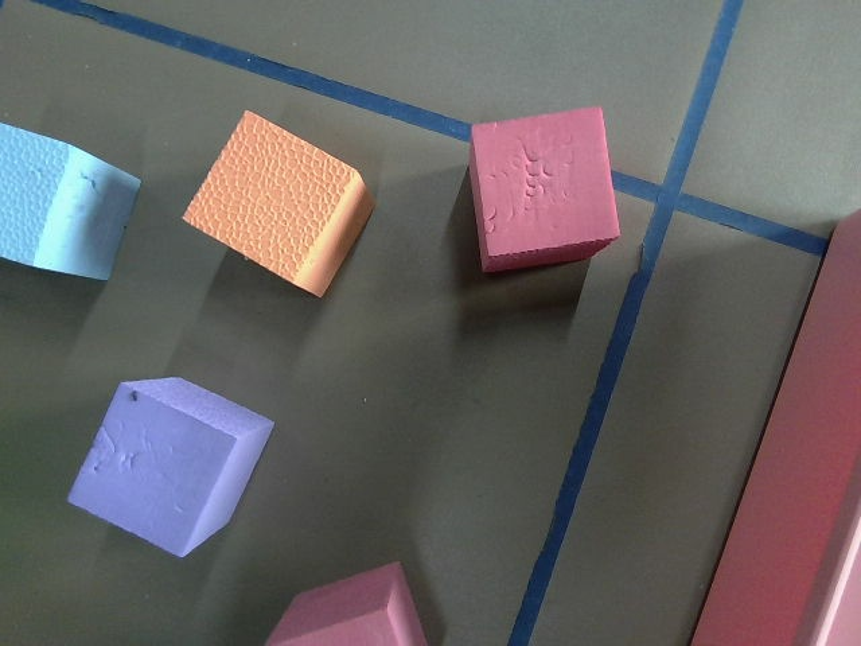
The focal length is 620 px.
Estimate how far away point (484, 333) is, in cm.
33.6
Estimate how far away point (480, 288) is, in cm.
33.7
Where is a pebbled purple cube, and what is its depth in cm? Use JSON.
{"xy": [168, 464], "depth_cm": 28.0}
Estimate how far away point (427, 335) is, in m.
0.337
